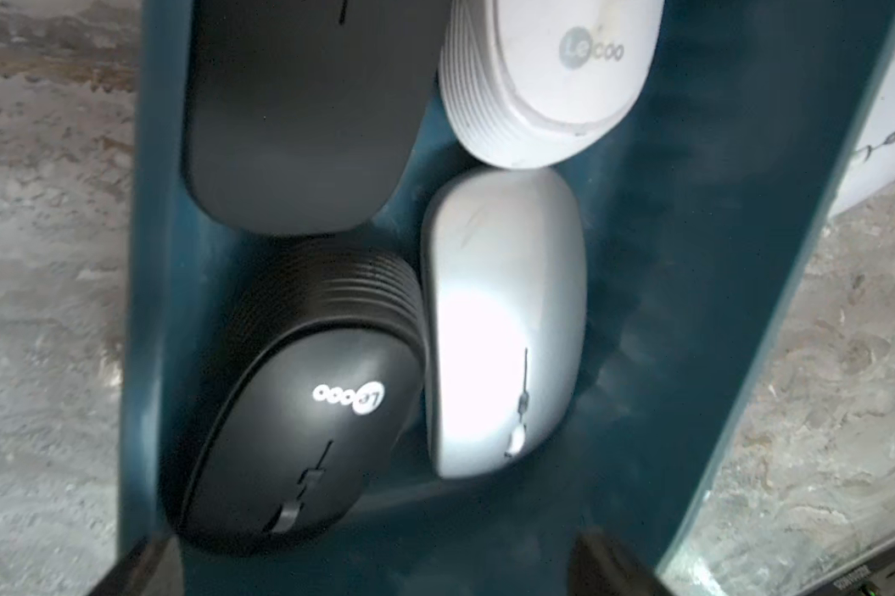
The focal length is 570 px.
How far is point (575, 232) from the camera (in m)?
0.18
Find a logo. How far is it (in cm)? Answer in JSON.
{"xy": [364, 400], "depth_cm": 15.0}
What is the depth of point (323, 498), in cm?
16.3
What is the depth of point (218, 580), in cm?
16.4
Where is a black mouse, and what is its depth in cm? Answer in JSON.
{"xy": [313, 386], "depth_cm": 14.3}
